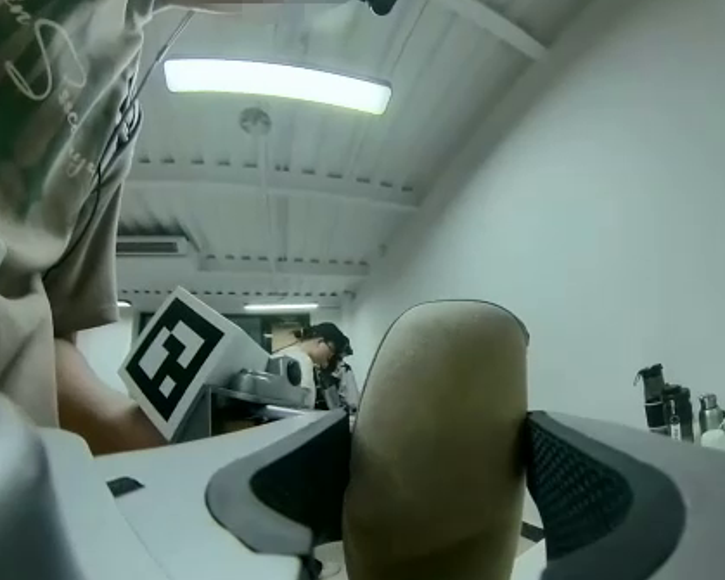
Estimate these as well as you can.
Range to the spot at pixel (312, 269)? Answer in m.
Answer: 3.984 m
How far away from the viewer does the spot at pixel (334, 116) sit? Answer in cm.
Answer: 175.5 cm
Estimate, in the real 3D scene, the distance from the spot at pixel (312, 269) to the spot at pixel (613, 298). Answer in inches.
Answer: 145.7 in
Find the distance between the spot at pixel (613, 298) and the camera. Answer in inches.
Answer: 29.0 in
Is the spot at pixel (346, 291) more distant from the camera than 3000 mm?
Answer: yep
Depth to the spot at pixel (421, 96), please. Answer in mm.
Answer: 1557 mm
